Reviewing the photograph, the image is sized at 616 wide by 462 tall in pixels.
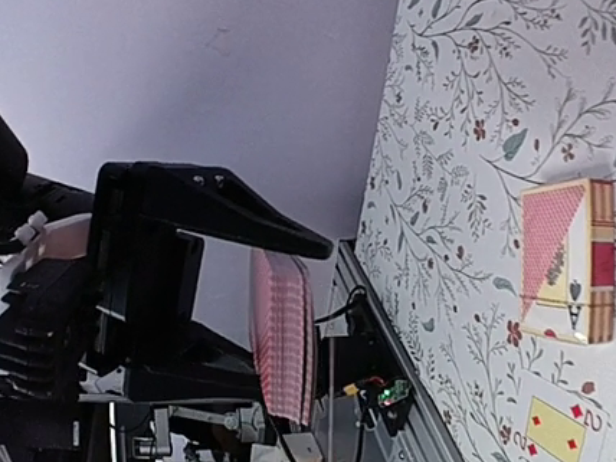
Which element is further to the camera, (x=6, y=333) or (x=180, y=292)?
(x=180, y=292)

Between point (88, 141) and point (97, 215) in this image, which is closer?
point (97, 215)

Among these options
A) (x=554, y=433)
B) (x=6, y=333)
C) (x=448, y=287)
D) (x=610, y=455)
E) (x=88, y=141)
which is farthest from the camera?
(x=88, y=141)

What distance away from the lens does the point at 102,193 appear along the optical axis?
0.20 m

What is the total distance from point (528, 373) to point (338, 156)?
0.45m

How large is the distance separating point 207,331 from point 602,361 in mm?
221

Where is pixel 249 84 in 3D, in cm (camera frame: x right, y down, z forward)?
(-7.6, -19.0, 61.7)

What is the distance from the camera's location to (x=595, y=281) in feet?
0.75

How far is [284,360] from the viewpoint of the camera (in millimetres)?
179

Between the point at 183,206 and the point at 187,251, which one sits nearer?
the point at 183,206

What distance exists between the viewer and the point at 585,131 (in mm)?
256

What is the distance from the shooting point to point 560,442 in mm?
261

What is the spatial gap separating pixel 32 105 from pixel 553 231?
0.61 meters

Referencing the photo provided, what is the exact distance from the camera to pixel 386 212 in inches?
22.44

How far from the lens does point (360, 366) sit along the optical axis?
543 mm

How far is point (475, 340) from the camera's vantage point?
14.65 inches

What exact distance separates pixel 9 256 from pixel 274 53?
1.703 ft

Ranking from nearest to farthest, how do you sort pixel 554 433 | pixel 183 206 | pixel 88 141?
1. pixel 183 206
2. pixel 554 433
3. pixel 88 141

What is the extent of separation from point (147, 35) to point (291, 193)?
0.30 metres

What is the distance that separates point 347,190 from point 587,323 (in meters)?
0.51

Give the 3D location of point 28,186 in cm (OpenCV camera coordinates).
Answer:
(-15.1, -2.4, 23.6)

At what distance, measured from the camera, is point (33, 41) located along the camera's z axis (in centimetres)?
52.6

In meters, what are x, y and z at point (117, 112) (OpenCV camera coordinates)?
(-0.250, -0.154, 0.599)
